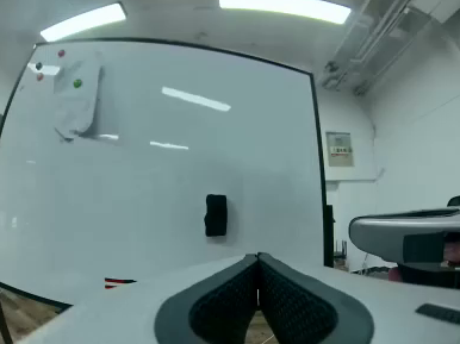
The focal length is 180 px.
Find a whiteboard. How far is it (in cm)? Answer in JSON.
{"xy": [162, 170], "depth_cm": 48.0}
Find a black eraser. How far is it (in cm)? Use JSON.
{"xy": [215, 214], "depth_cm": 47.5}
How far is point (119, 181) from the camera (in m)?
0.434
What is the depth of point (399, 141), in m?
2.252
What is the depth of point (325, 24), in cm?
181.8
